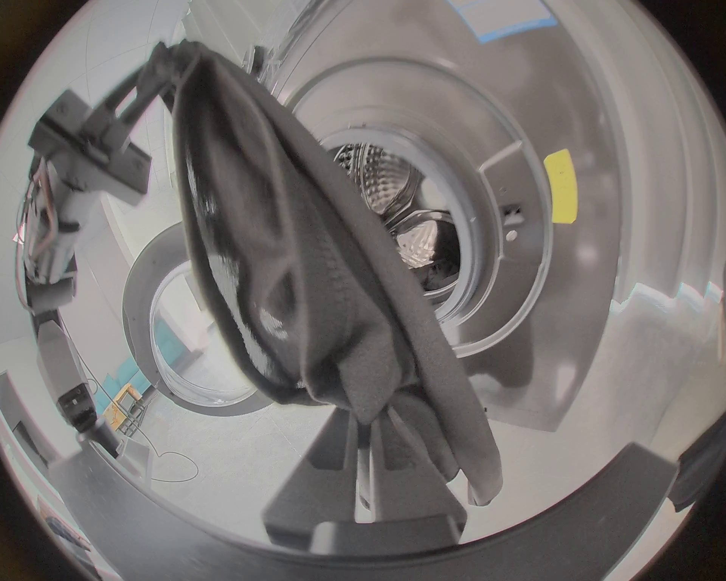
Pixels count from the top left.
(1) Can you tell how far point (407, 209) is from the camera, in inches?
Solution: 20.2 inches.
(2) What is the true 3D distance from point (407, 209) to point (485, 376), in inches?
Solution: 17.4 inches.
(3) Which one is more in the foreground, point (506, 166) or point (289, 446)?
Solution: Point (506, 166).
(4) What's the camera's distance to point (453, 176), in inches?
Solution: 6.1 inches.
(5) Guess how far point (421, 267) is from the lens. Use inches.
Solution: 21.0 inches.
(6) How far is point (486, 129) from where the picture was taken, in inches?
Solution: 4.4 inches.
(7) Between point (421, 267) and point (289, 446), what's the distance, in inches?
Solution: 28.5 inches.
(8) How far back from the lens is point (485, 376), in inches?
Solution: 11.0 inches.
